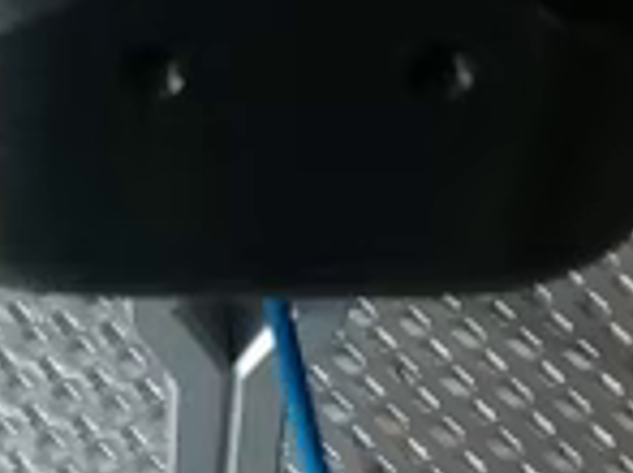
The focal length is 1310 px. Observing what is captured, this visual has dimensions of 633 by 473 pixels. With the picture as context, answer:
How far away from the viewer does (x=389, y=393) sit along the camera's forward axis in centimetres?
48.6

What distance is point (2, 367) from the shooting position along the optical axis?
0.50m

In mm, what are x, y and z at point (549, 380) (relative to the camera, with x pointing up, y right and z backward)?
(-53, 83, -489)

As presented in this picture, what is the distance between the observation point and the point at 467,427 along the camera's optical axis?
479 mm

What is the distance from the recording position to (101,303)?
1.670ft

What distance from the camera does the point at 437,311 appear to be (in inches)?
19.76

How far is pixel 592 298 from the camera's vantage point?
502mm

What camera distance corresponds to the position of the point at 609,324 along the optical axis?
19.57 inches

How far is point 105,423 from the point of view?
19.08 inches

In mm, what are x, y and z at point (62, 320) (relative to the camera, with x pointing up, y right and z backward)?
(-32, -99, -506)

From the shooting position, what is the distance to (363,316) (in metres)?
0.50

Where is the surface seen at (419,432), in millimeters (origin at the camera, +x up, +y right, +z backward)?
(-71, 37, -479)
